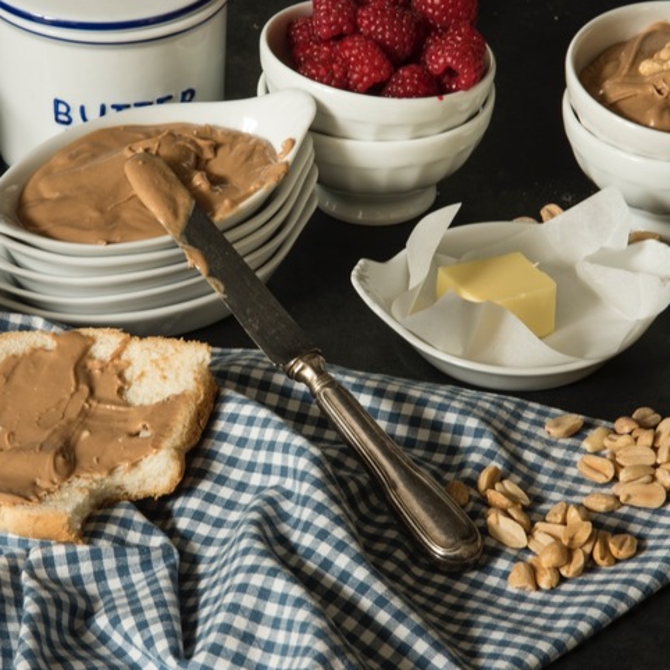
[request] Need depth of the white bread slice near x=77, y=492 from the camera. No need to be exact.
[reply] 826 mm
